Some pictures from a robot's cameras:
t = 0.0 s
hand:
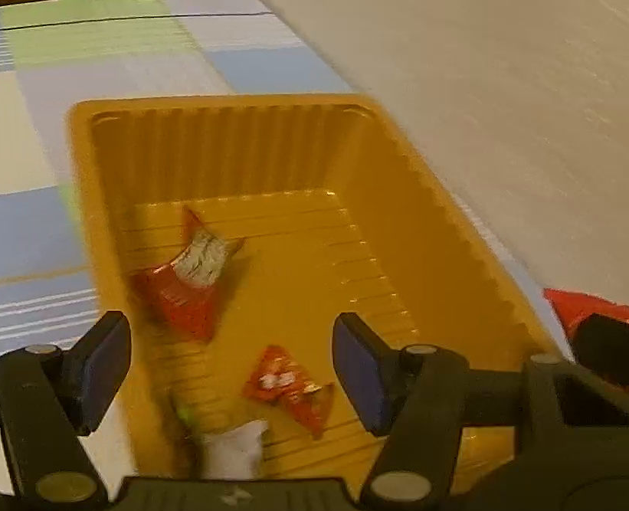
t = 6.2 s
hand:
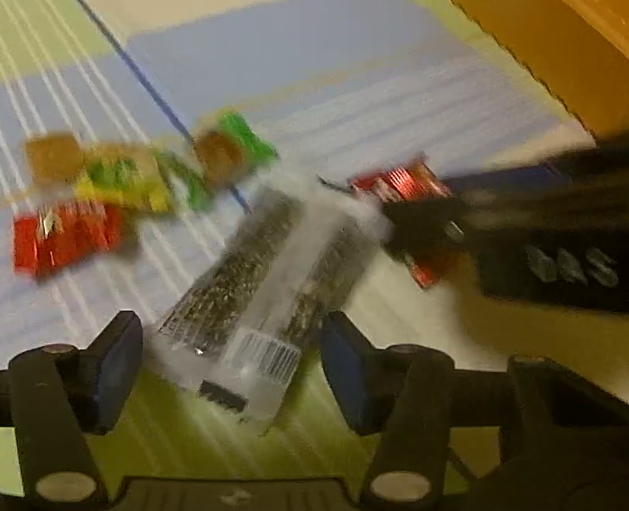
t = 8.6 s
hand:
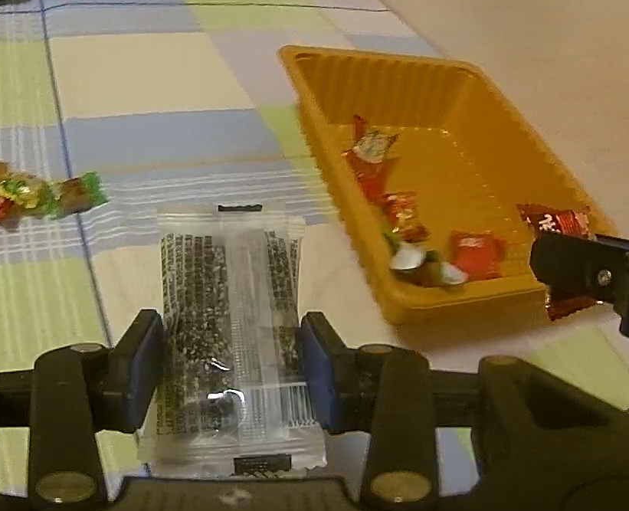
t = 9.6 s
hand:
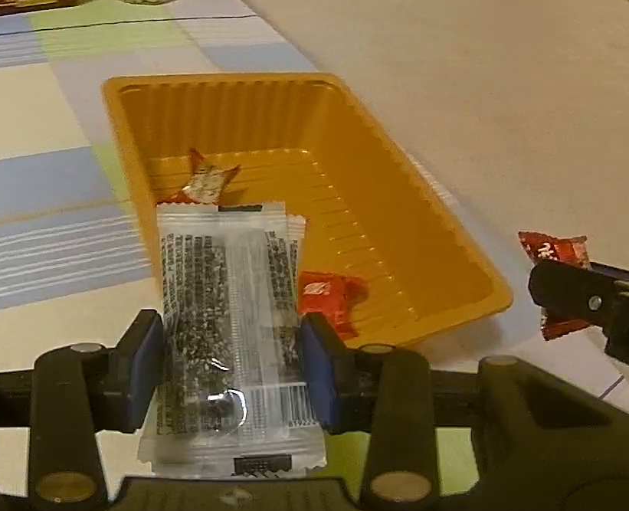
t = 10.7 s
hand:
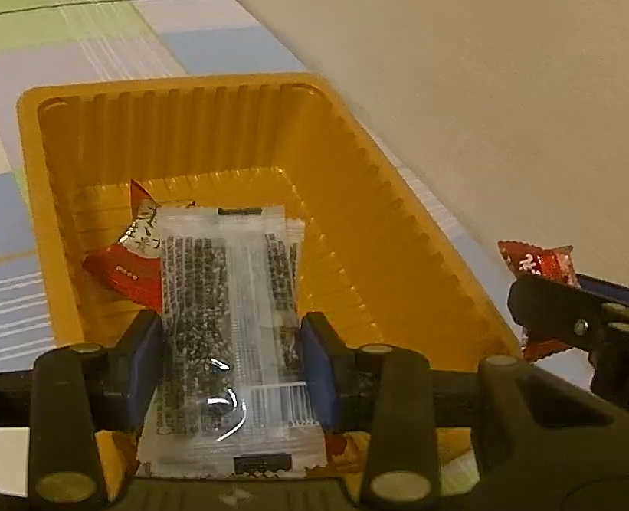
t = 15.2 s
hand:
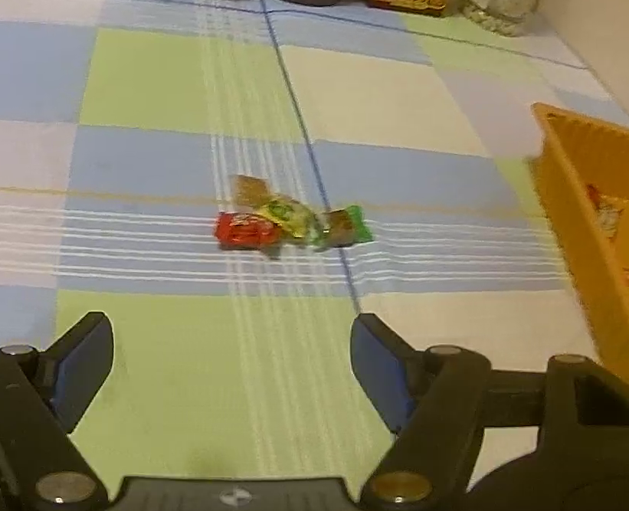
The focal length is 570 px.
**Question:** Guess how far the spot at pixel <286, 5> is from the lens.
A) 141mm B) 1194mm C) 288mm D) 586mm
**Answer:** D) 586mm

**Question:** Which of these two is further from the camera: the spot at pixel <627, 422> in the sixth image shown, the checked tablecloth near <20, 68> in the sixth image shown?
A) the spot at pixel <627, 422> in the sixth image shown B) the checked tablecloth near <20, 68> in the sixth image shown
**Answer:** B) the checked tablecloth near <20, 68> in the sixth image shown

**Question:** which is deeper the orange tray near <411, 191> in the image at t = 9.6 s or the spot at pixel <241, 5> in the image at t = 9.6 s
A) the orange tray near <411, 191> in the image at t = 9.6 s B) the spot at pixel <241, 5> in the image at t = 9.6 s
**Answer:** B) the spot at pixel <241, 5> in the image at t = 9.6 s

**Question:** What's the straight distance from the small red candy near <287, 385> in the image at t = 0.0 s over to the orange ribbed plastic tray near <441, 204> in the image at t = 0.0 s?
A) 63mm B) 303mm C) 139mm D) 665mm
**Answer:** C) 139mm

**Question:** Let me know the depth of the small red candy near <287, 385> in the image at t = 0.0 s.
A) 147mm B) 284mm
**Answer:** B) 284mm

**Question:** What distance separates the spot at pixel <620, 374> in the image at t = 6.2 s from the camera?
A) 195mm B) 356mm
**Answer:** A) 195mm

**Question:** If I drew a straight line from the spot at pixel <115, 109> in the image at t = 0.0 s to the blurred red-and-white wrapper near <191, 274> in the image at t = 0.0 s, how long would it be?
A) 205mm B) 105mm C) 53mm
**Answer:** B) 105mm

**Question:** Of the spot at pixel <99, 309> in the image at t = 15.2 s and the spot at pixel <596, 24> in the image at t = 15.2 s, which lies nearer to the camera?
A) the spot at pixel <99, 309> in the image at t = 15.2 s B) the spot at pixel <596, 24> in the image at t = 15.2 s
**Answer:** A) the spot at pixel <99, 309> in the image at t = 15.2 s

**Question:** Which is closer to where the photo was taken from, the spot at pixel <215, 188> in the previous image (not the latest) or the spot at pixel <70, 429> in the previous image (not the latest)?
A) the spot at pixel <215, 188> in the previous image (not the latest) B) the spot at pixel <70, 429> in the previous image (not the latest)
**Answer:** B) the spot at pixel <70, 429> in the previous image (not the latest)

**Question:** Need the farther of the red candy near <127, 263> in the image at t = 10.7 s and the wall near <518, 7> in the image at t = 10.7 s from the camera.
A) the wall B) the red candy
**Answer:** A) the wall

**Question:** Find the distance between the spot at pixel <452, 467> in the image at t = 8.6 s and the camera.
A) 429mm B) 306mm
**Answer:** B) 306mm

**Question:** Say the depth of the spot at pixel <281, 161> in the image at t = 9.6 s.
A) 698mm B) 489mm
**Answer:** B) 489mm

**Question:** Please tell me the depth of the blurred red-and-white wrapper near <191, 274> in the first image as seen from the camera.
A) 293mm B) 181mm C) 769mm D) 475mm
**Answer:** A) 293mm

